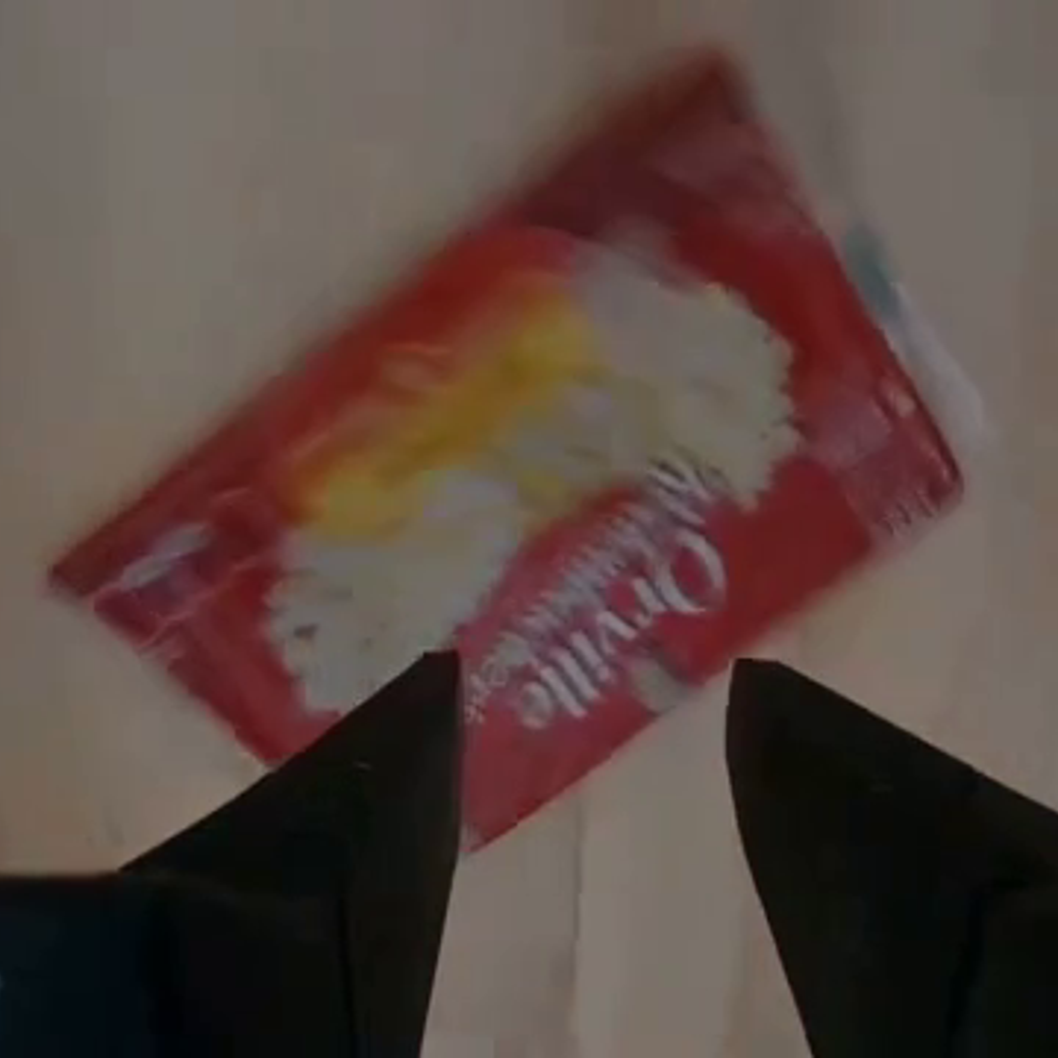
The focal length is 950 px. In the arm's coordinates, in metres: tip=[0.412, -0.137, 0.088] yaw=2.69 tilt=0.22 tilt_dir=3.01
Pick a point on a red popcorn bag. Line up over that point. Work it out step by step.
Red popcorn bag: at (592, 454)
Where the gripper would land: (484, 513)
Error right in the image ≈ 0.022 m
Error up in the image ≈ 0.011 m
Image right, in the arm's axes = (cos(yaw), sin(yaw)) = (cos(2.69), sin(2.69)) = (-0.900, 0.436)
Image up, in the arm's axes = (-sin(yaw), cos(yaw)) = (-0.436, -0.900)
Move = error right × image right + error up × image up = 0.022 × (-0.900, 0.436) + 0.011 × (-0.436, -0.900) = (-0.025, 0.000) m
Goal = tip + move = (0.412, -0.137) + (-0.025, 0.000) = (0.387, -0.137) m
Distance to move = √((-0.025)² + 0.000²) = 0.025 m
Lined up before moving (within 0.02 m)? 0.025 ≥ 0.02, so no
